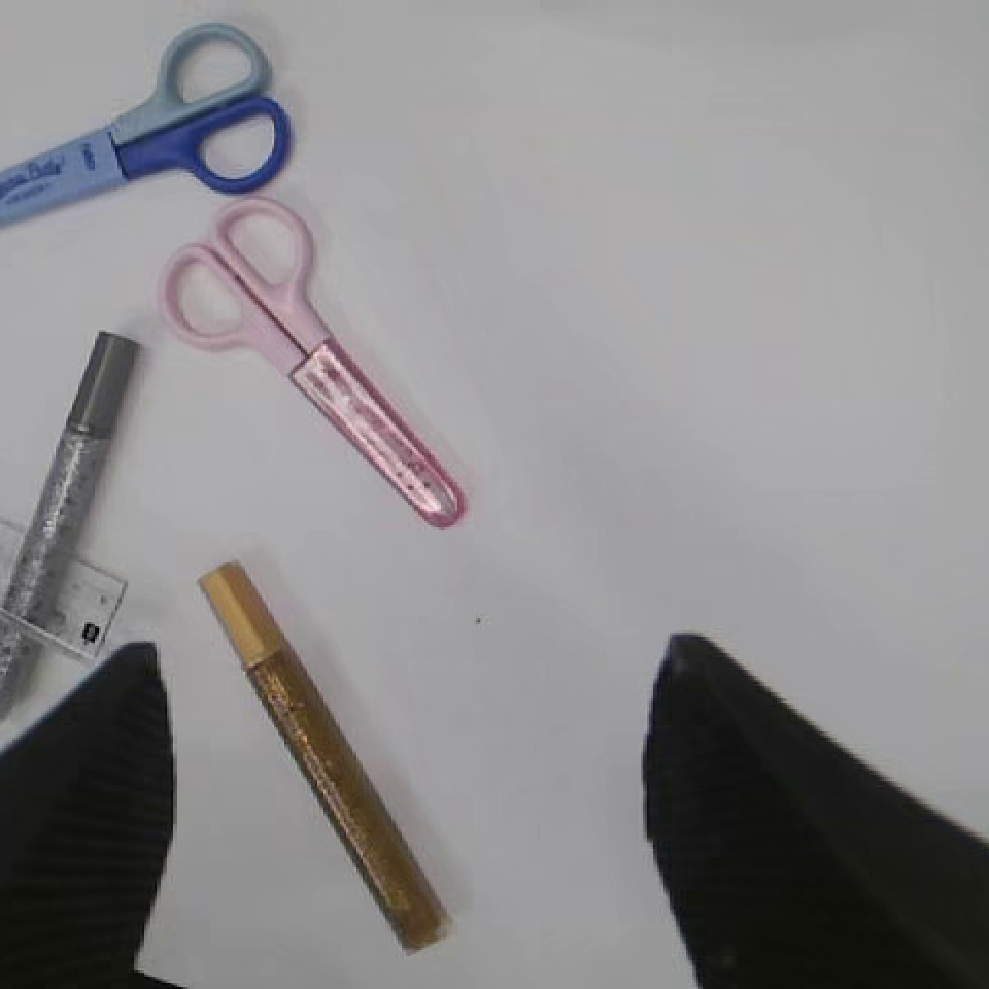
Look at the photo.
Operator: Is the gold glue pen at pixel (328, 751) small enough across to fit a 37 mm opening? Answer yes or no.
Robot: yes
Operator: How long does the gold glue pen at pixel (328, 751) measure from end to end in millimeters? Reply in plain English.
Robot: The estimated length of the gold glue pen at pixel (328, 751) is 127 mm.
